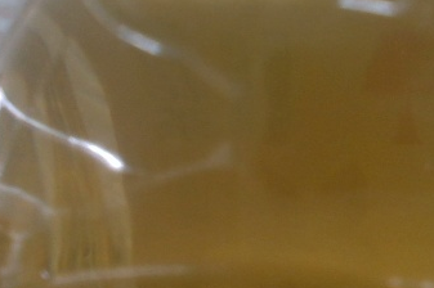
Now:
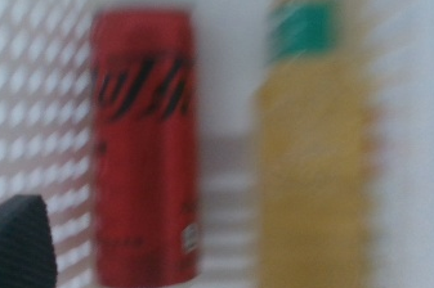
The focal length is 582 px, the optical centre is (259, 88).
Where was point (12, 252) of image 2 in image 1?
on the gripper
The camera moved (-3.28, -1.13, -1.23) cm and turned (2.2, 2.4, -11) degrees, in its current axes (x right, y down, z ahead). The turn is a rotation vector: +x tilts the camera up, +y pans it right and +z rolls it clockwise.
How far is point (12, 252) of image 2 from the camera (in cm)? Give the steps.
Same point in image 1: it moves with the camera, so can't triangulate
Depth by eye ≈ 9.1 cm
